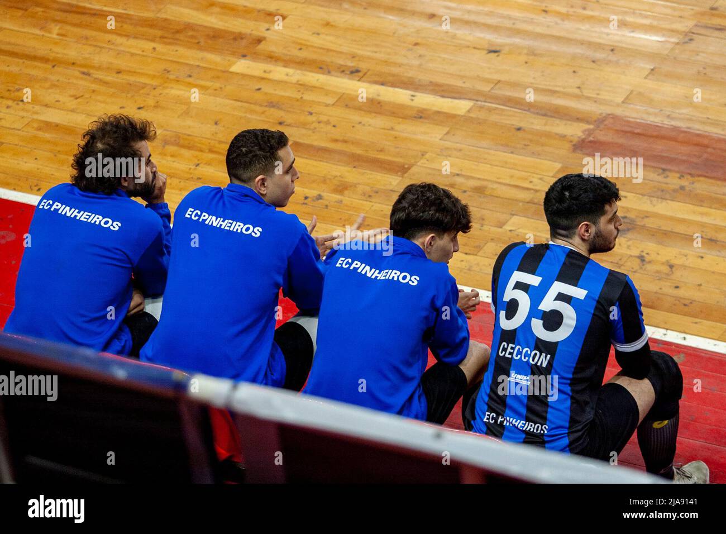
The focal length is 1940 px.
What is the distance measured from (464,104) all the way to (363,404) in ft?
24.1

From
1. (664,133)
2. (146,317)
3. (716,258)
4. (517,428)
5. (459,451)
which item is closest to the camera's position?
(459,451)

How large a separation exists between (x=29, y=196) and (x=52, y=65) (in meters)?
3.06

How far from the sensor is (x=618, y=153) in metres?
13.0

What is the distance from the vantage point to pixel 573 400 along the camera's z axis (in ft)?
22.9

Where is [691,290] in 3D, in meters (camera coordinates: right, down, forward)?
(1.85, 0.13, 10.94)

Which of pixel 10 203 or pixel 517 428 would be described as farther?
pixel 10 203

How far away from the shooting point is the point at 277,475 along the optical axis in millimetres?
4910

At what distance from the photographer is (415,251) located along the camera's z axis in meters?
7.41

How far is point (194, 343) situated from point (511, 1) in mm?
9797

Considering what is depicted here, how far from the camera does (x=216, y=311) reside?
288 inches

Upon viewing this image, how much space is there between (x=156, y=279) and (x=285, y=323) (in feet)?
1.96

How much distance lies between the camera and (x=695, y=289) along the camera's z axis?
35.9 feet

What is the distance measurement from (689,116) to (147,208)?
6.63m

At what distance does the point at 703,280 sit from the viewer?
11062 mm

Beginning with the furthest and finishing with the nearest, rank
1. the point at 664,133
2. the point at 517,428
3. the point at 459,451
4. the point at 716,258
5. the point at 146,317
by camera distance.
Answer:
the point at 664,133 → the point at 716,258 → the point at 146,317 → the point at 517,428 → the point at 459,451

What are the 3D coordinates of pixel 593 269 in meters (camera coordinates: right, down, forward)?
(0.84, 0.01, 7.06)

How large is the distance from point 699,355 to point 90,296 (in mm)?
3657

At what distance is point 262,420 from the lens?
4.51 meters

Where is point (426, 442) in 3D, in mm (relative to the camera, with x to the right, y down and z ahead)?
(132, 365, 4039)

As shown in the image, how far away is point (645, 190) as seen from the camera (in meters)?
12.5

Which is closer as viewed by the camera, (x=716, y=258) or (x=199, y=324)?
(x=199, y=324)

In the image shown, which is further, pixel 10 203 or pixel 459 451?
pixel 10 203
